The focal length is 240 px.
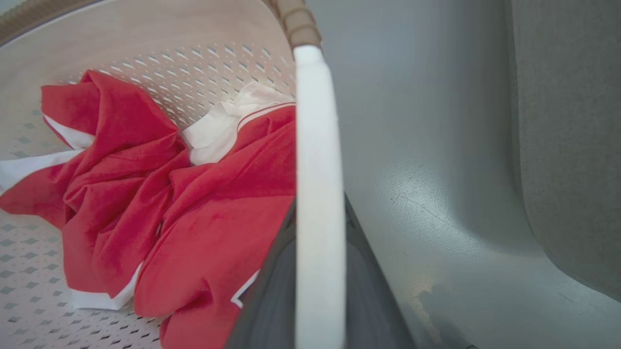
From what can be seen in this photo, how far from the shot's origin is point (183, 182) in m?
0.201

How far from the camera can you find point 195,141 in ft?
0.724

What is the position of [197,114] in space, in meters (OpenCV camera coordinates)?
(-0.104, -0.055, 0.218)

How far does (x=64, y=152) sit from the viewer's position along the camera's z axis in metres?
0.185

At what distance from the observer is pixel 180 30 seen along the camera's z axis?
14.5cm

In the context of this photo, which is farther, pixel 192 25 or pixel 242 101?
pixel 242 101

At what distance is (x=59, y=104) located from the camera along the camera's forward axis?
175mm

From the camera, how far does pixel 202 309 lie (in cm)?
15.6

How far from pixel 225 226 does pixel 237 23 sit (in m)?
0.132

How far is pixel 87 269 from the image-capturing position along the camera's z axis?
189 mm

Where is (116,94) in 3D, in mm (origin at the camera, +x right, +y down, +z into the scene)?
(-146, -59, 174)

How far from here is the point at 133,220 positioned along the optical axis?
0.617 ft

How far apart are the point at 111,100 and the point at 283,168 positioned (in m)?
0.137

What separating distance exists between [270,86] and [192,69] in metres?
0.060

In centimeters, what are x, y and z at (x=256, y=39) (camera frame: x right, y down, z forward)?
(-3.3, -8.2, 14.4)

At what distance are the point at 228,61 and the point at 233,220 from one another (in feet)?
0.372

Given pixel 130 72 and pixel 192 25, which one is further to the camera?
pixel 130 72

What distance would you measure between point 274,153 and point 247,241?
6.7cm

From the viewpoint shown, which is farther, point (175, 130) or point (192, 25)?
point (175, 130)

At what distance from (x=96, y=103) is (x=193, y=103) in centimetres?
7.2

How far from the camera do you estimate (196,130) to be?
0.218 meters
